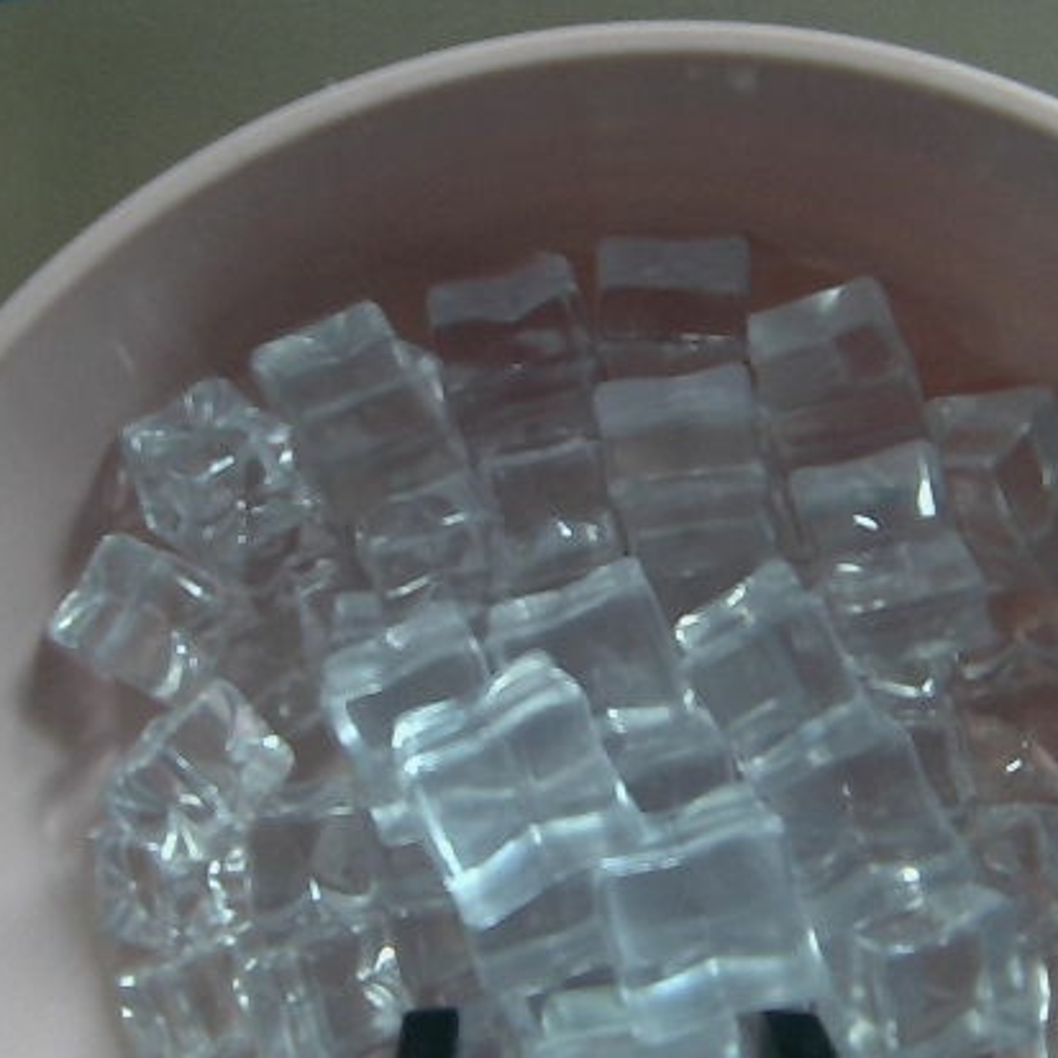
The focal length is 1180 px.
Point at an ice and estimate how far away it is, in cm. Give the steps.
Position in the image: (672, 295)
Opposite edges: (598, 306), (746, 306)
Span in the image = 746 - 598 = 148 px
Actual span ≈ 2.2 cm
Depth = focal length * actual span / span in the image = 1180 * 2.2 / 148 = 17.5 cm
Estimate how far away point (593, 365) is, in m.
0.174
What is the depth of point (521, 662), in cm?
16.9
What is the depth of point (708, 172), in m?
0.155
